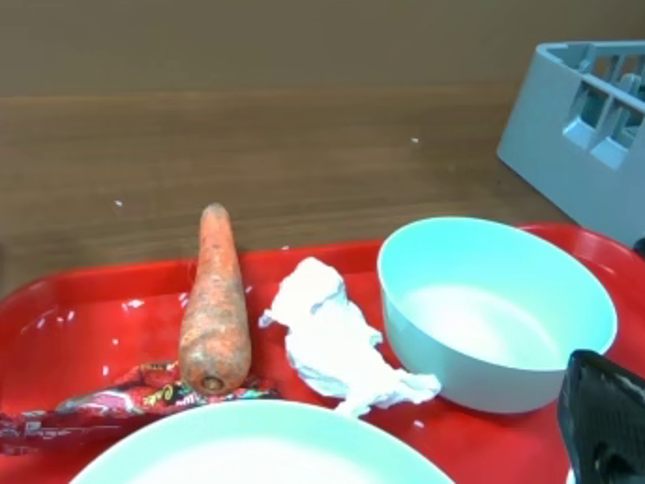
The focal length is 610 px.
Which half of the frame is the better place to drop a tool that must not touch the carrot, right or left?
Answer: right
If a text caption were centered exactly between the carrot and the tissue, on which side of the caption would the tissue be: right or left?
Answer: right
